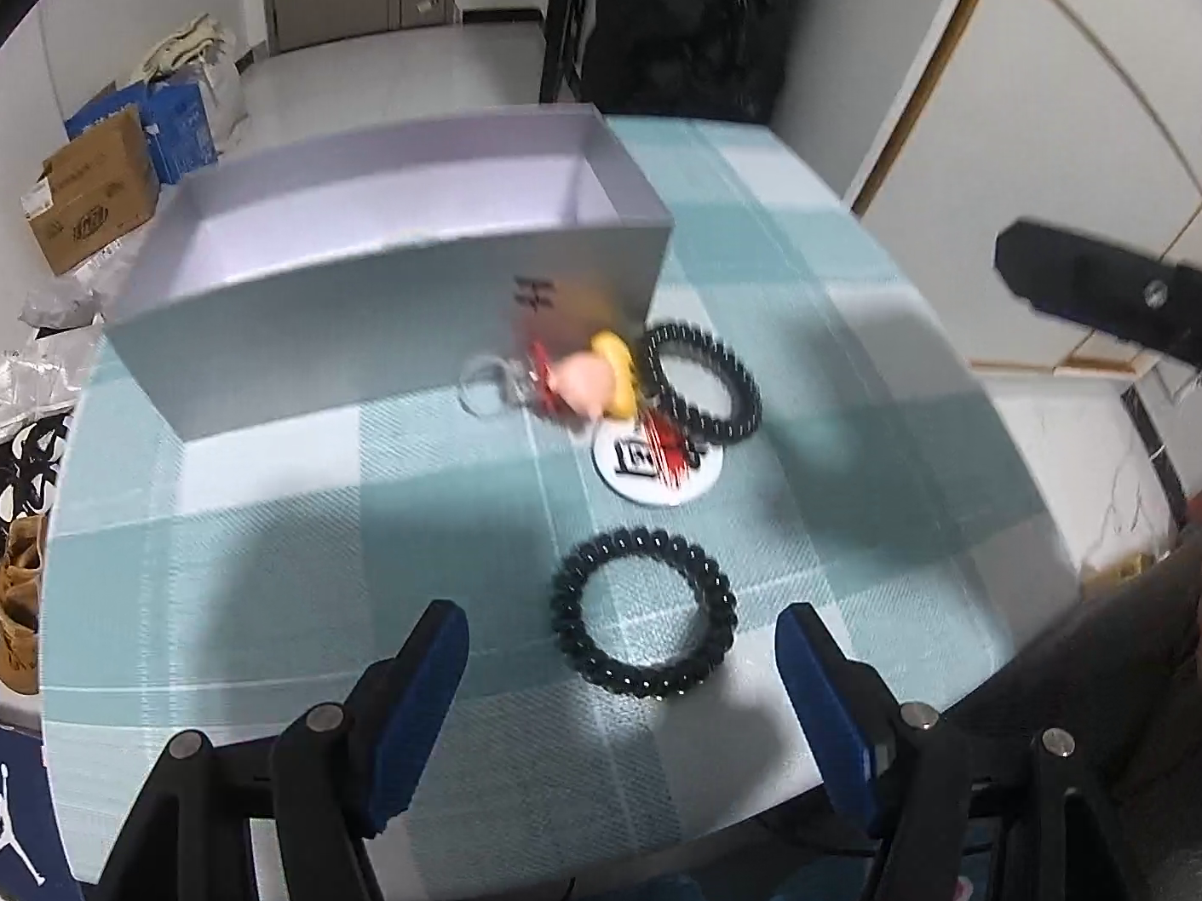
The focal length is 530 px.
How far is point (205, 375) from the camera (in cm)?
12.6
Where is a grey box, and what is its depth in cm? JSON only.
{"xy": [313, 275], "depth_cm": 11.5}
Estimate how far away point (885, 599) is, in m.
0.16
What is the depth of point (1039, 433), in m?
0.88
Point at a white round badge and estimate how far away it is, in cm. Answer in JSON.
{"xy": [650, 463], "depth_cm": 16.6}
